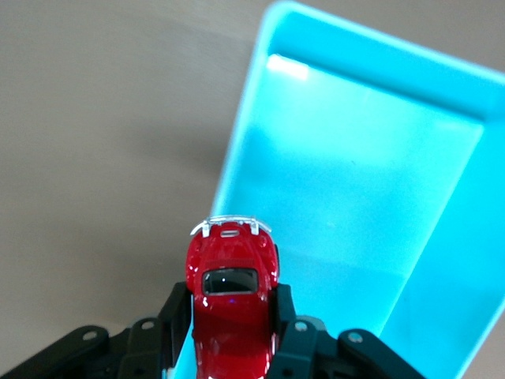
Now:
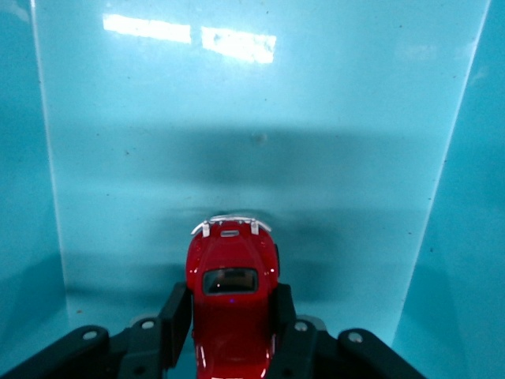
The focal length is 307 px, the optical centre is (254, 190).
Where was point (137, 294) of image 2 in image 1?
hidden
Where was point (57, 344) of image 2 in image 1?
on the gripper
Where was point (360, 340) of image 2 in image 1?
on the gripper
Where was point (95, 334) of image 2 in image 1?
on the gripper
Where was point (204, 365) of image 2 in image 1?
moved
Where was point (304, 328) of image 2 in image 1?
on the gripper
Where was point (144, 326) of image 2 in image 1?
on the gripper
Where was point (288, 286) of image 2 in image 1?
on the gripper
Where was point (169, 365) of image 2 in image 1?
on the gripper
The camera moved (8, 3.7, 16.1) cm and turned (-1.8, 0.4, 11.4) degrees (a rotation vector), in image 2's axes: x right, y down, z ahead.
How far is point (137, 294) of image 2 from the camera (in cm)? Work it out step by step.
Same point in image 1: hidden, so can't triangulate
Estimated depth ~ 18.8 cm
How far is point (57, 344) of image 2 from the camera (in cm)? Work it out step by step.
Same point in image 1: it moves with the camera, so can't triangulate
Estimated depth ~ 10.5 cm
